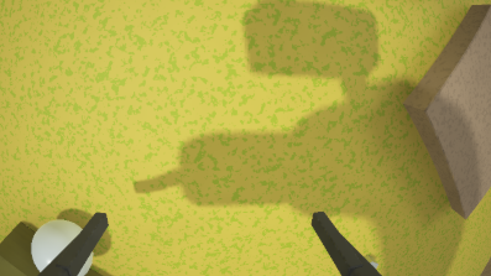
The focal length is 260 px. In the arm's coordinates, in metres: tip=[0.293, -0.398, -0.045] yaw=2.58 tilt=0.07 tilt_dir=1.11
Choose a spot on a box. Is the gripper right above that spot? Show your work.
Box: at (469, 109)
Going straight down, the gripper lands at: (209, 188)
Offset right in the image ≈ 0.158 m
Offset up in the image ≈ 0.052 m
Image right, in the arm's axes = (cos(yaw), sin(yaw)) = (cos(2.58), sin(2.58)) = (-0.846, 0.533)
Image up, in the arm's axes = (-sin(yaw), cos(yaw)) = (-0.533, -0.846)
Move = offset right × image right + offset up × image up = 0.158 × (-0.846, 0.533) + 0.052 × (-0.533, -0.846) = (-0.161, 0.040) m
New position = tip + move = (0.293, -0.398) + (-0.161, 0.040) = (0.132, -0.358) m
Length of the move = √((-0.161)² + 0.040²) = 0.166 m
Lined up (within 0.02 m)? 0.166 ≥ 0.02, so no
